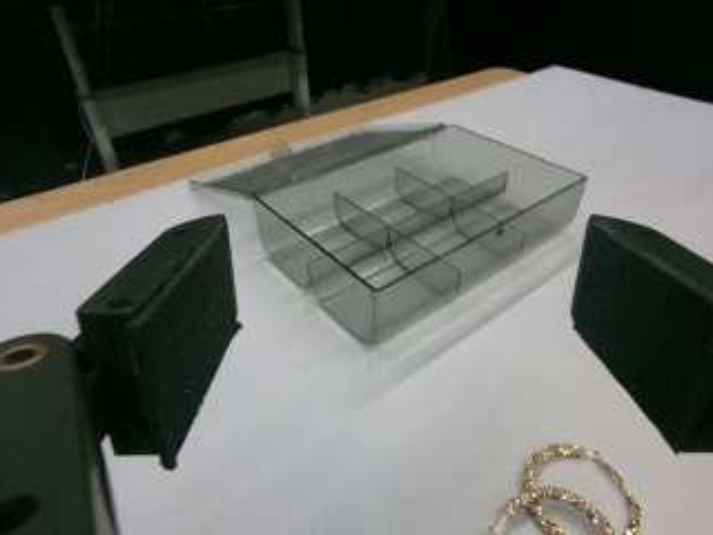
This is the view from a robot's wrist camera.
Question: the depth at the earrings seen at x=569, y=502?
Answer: 0.192 m

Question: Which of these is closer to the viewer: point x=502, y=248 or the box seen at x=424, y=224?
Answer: point x=502, y=248

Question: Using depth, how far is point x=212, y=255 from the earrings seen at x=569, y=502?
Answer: 0.179 m

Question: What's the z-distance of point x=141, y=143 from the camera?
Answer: 2.067 m

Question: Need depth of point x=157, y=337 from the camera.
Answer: 0.074 m

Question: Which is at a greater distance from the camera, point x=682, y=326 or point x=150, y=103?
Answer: point x=150, y=103

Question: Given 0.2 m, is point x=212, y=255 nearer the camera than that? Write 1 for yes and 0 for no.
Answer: 1

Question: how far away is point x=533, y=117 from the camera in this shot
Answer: 0.529 m

